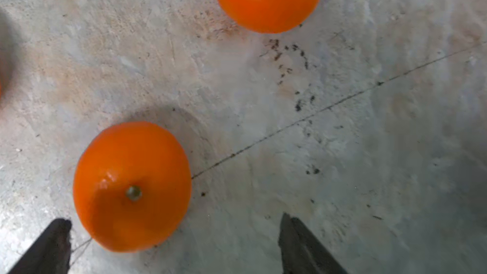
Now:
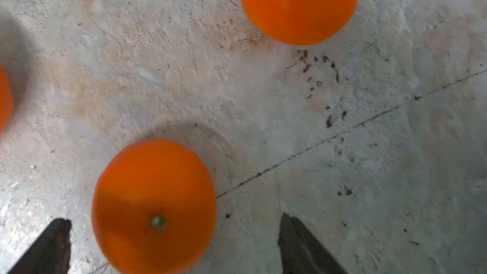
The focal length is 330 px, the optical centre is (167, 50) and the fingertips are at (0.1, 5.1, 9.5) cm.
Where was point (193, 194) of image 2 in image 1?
[169, 170]
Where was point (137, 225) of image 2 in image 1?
[115, 197]
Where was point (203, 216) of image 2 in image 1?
[178, 190]
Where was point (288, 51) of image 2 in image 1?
[261, 40]
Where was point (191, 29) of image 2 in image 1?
[170, 19]
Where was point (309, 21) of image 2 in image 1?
[276, 11]
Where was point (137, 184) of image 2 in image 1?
[116, 160]
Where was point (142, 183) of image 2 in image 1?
[120, 160]
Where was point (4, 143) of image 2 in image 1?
out of view
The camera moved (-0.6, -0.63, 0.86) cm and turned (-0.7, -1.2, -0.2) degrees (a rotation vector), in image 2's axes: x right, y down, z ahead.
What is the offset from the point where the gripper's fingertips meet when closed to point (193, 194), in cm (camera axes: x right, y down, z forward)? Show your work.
Match in image 1: (169, 170)
Lens distortion: small
With the camera's turn undone = (169, 170) rotated by (0.7, 1.2, 0.2) degrees = (175, 166)
Disparity in y = 166 - 194 = -28 px
Pixels from centre = 166 - 50 = 116 px
Depth = (focal length × move down - pixels from centre × move ahead) / disparity = (330 × (-0.63) - 116 × 0.86) / (-28) = (-207.9 - 99.76) / (-28) = -307.66 / (-28) = 11.0 cm
Right of the camera ≈ 0.9 cm
Down from the camera ≈ 4.5 cm
Offset = (right, down, depth) - fingertips = (0.9, 4.5, 11.0) - (0.1, 5.1, 9.5) = (0.8, -0.6, 1.5) cm
Between the fingers? no
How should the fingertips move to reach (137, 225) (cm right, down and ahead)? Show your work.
Match in image 1: (115, 197)
Lens distortion: small
With the camera's turn undone = (115, 197) rotated by (0.7, 1.2, 0.2) degrees = (122, 192)
Disparity in y = 192 - 225 = -33 px
Pixels from centre = 192 - 50 = 142 px
Depth = (focal length × move down - pixels from centre × move ahead) / disparity = (330 × (-0.63) - 142 × 0.86) / (-33) = (-207.9 - 122.12) / (-33) = -330.02 / (-33) = 10.0 cm
Right of the camera ≈ -0.9 cm
Down from the camera ≈ 5.0 cm
Offset = (right, down, depth) - fingertips = (-0.9, 5.0, 10.0) - (0.1, 5.1, 9.5) = (-1.0, -0.1, 0.5) cm
Between the fingers? yes
